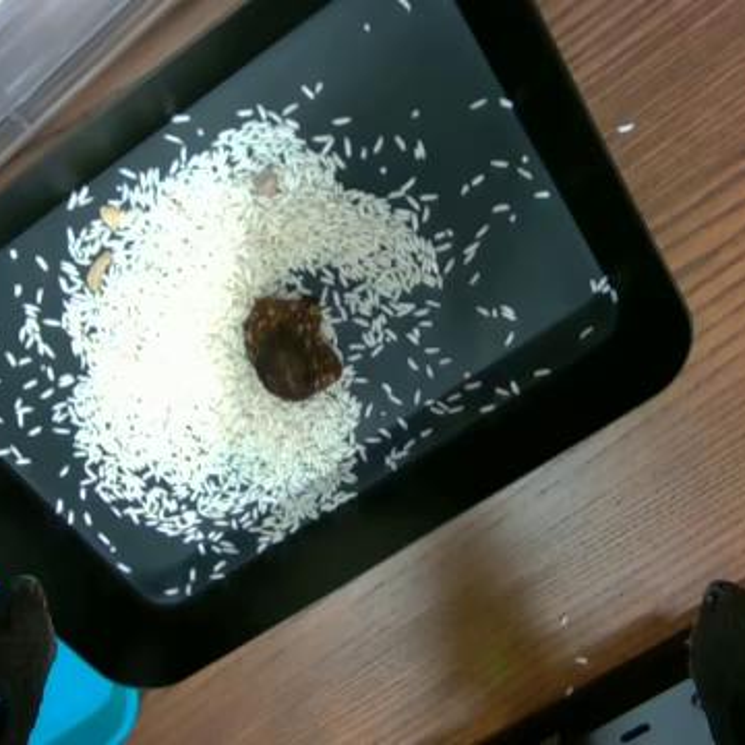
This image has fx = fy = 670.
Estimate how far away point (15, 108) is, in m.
0.232
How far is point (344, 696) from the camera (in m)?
0.347
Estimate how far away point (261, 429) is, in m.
0.284
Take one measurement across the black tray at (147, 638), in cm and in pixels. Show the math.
Actual size ≈ 19.4 cm
Opposite edges: (111, 109), (384, 558)
Size in pixels = √((384 - 111)² + (558 - 109)²) = 525 px
